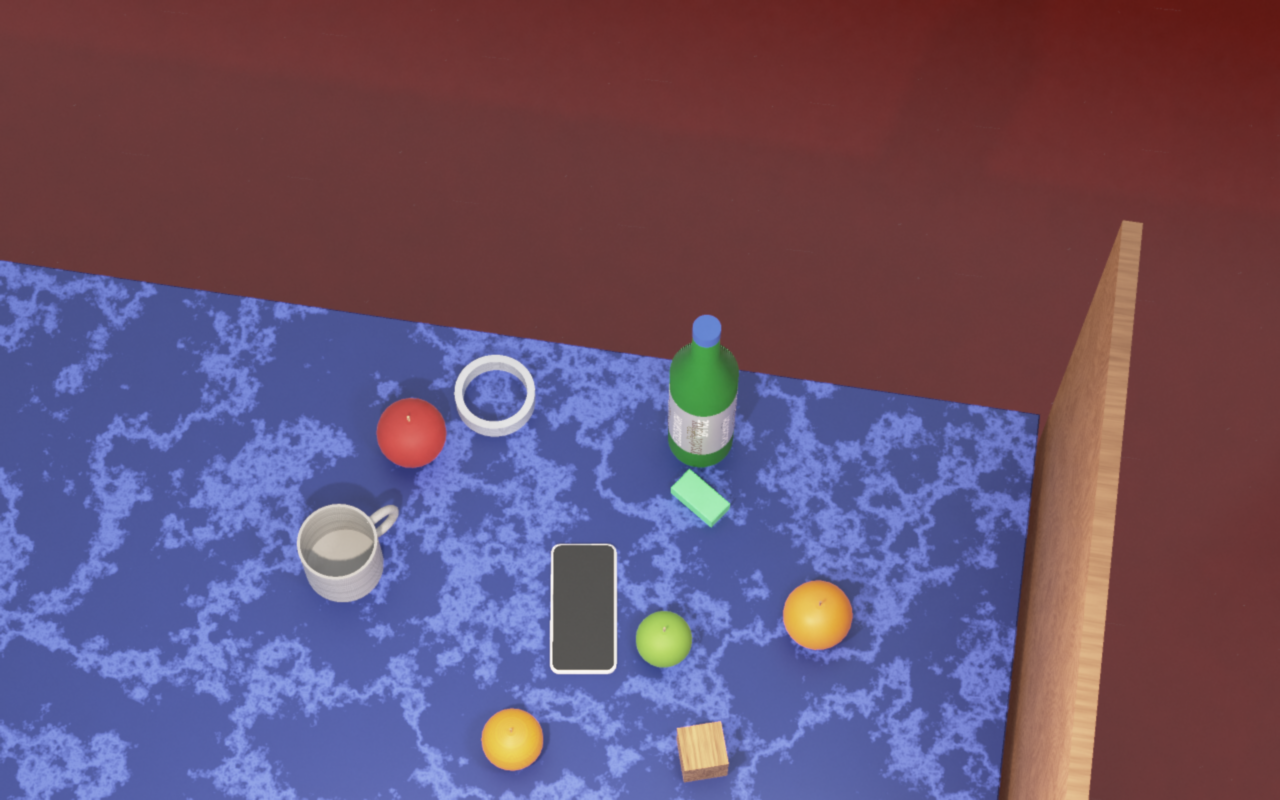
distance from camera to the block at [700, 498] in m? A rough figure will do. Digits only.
2.9
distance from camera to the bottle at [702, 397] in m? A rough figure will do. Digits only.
2.8
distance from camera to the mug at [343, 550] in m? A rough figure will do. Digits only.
2.9
